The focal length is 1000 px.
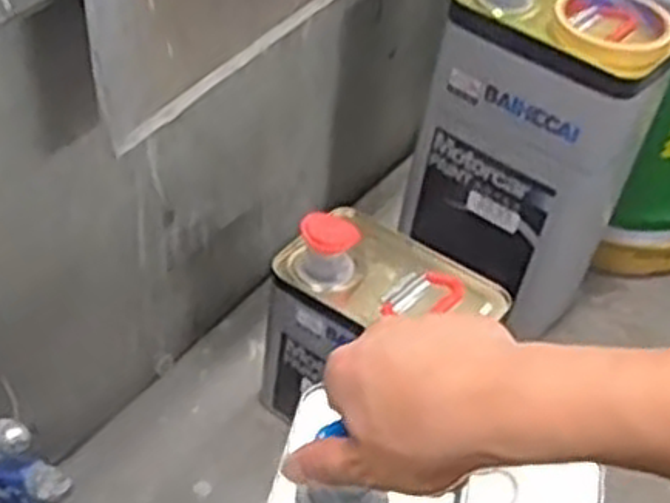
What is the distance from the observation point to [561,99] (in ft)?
2.668

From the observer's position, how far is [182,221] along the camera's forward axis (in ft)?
2.768

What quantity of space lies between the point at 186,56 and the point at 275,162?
0.318 metres

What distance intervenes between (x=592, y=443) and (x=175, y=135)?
0.497m

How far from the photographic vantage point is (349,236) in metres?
0.761

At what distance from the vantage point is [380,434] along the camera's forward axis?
42.1 centimetres

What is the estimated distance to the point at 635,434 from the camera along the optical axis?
1.192ft

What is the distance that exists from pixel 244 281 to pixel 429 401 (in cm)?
58.4

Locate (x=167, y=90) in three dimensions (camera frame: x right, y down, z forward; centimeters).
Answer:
(-10.5, -10.0, 62.7)

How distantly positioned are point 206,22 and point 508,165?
33.6cm

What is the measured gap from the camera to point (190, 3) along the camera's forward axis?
2.030 ft

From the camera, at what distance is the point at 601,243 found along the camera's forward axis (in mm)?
1035

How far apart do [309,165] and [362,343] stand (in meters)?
0.567

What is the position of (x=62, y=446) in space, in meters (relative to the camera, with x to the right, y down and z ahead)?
(-0.234, 0.167, 0.827)

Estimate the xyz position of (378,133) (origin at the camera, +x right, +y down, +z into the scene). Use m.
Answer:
(0.046, -0.126, 1.111)

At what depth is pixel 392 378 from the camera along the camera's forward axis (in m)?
0.426

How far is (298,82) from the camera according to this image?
0.926 metres
